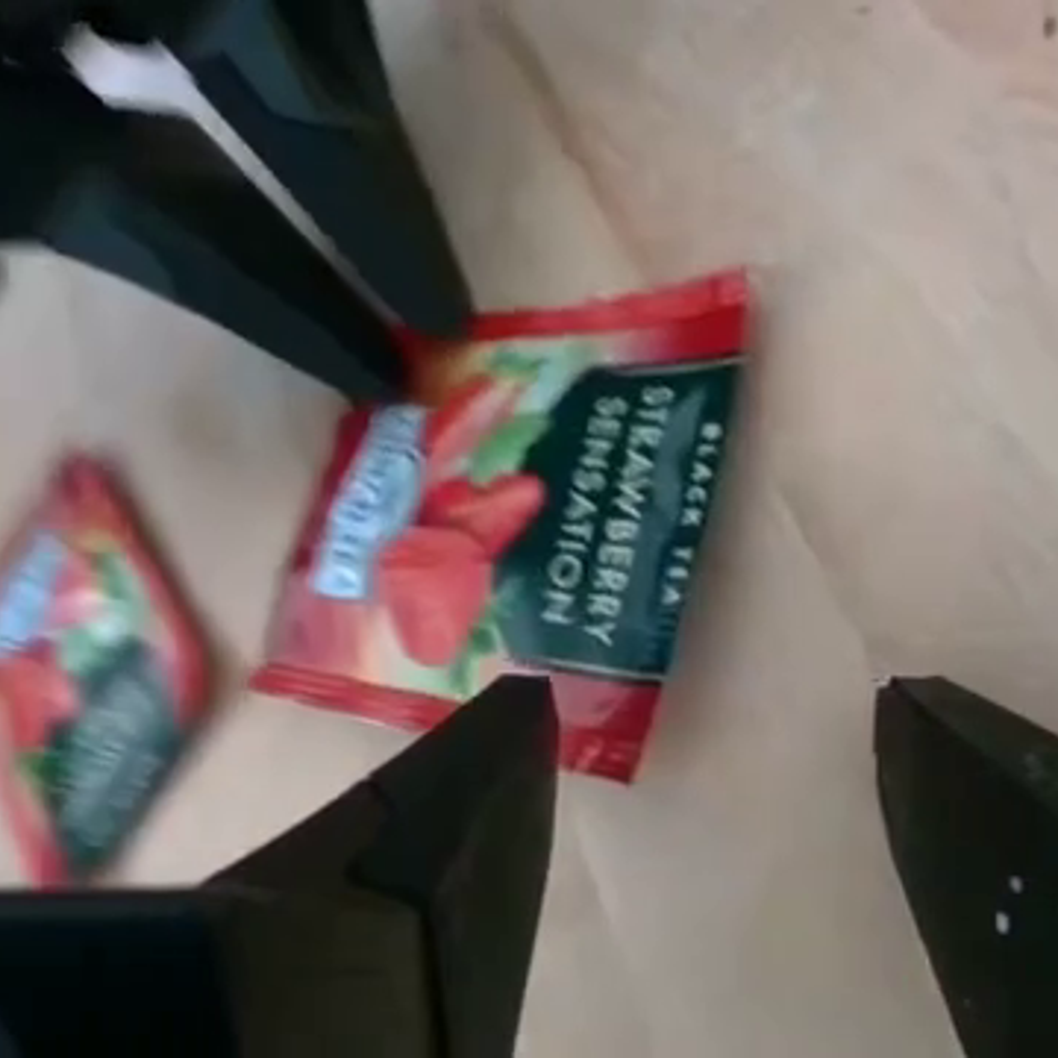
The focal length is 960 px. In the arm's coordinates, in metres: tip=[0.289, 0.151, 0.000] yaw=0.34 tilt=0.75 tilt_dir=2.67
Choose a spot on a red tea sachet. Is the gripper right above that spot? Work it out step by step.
Red tea sachet: at (512, 509)
Going straight down, the gripper lands at: (753, 696)
Gap right in the image ≈ -0.035 m
Gap up in the image ≈ 0.025 m
Image right, in the arm's axes = (cos(yaw), sin(yaw)) = (cos(0.34), sin(0.34)) = (0.943, 0.333)
Image up, in the arm's axes = (-sin(yaw), cos(yaw)) = (-0.333, 0.943)
Move = gap right × image right + gap up × image up = -0.035 × (0.943, 0.333) + 0.025 × (-0.333, 0.943) = (-0.041, 0.012) m
Goal = tip + move = (0.289, 0.151) + (-0.041, 0.012) = (0.248, 0.163) m
Length of the move = √((-0.041)² + 0.012²) = 0.043 m
Lined up (within 0.02 m)? 0.043 ≥ 0.02, so no
